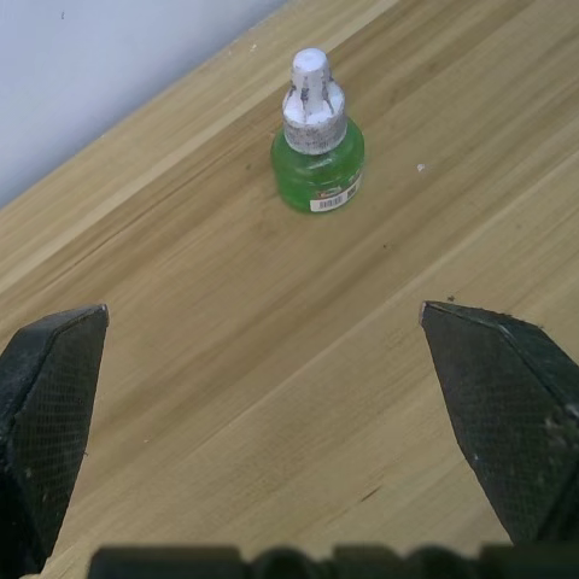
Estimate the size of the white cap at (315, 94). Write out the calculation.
Actual span ≈ 4.2 cm
Edges: (315, 48), (315, 153)
Span in pixels = 153 - 48 = 105 px
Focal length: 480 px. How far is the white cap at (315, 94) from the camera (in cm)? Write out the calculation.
Depth = focal length · actual span / span in pixels = 480 · 4.2 / 105 = 19.2 cm
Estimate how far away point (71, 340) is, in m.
0.081
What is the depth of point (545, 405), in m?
0.064
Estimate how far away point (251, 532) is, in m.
0.200
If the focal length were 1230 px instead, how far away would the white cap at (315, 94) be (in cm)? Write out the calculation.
Depth = focal length · actual span / span in pixels = 1230 · 4.2 / 105 = 49.2 cm
